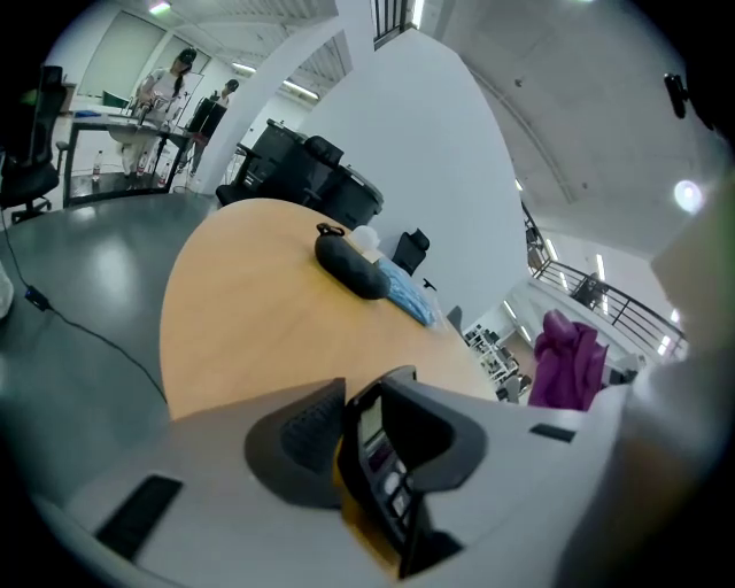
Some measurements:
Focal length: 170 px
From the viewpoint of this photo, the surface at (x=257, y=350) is 12 centimeters away.
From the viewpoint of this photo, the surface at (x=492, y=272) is 230 centimeters away.
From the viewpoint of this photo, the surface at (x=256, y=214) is 27 centimeters away.
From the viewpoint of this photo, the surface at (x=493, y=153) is 158 centimeters away.
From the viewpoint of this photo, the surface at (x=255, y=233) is 23 centimeters away.
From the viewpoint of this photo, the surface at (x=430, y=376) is 28 centimeters away.
